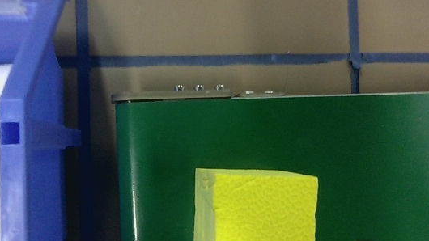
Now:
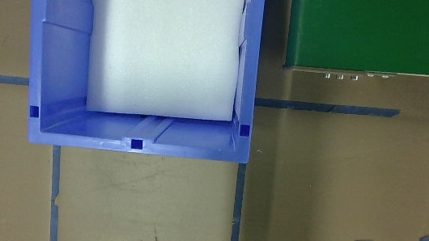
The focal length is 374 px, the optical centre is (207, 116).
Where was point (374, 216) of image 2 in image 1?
out of view
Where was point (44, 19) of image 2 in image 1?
out of view
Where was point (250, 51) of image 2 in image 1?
out of view
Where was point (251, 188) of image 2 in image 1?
out of view
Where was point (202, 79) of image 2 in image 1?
out of view
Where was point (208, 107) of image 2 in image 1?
out of view
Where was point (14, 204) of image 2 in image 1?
out of view
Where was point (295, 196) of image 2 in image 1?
out of view
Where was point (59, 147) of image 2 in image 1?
out of view
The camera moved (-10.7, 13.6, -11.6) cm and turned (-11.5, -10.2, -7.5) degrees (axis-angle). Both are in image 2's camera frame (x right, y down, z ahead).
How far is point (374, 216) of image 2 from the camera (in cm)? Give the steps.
In image 1: out of view, so can't triangulate
Estimated depth ≈ 48.1 cm
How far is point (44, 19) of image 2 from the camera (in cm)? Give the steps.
In image 1: out of view, so can't triangulate
Estimated depth ≈ 33.5 cm
